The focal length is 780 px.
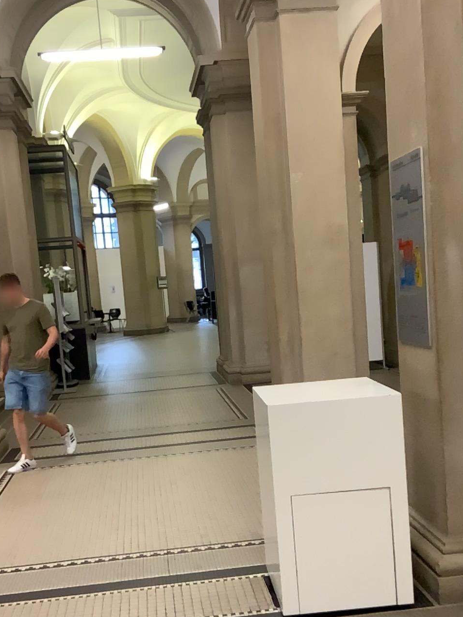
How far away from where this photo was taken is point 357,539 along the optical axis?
11.3 feet

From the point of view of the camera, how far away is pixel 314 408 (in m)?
3.43

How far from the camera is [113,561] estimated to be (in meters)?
4.31

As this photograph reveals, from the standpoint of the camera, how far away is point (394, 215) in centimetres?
403

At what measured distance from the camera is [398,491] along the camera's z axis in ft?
11.3

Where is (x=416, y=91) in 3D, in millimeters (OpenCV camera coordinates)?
(859, -1006, 3737)

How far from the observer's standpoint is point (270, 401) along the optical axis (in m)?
3.49

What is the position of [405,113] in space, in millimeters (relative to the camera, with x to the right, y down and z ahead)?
(833, -932, 3840)

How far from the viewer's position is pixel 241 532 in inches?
184

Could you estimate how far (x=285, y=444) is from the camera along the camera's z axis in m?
3.39

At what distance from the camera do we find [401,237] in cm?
399
